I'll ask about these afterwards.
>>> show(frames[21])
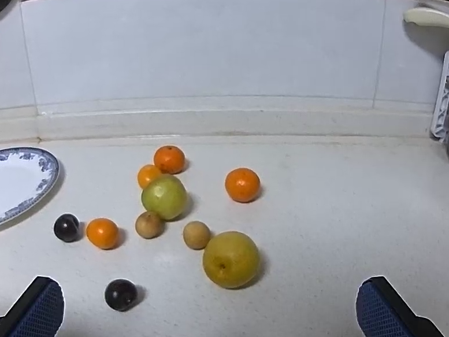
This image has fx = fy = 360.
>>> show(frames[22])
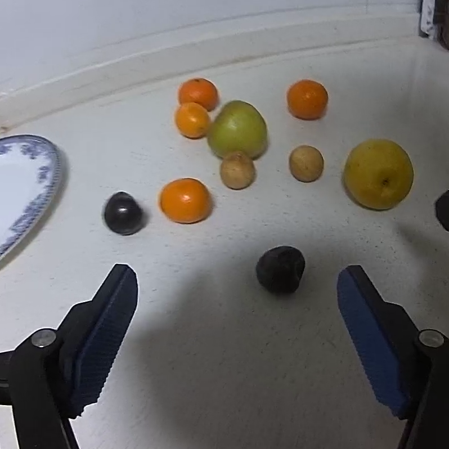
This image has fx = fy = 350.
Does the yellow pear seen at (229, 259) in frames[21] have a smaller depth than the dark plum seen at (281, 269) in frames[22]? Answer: Nope
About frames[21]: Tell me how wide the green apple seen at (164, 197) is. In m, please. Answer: 0.047 meters
